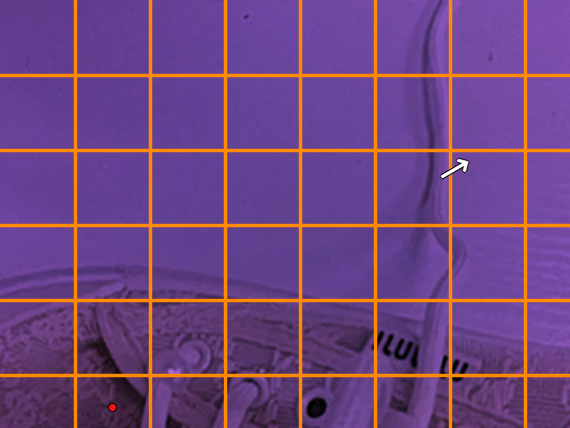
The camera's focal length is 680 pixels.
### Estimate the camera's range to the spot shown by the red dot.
16.3 centimetres

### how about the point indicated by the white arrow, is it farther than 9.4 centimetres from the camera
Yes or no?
yes

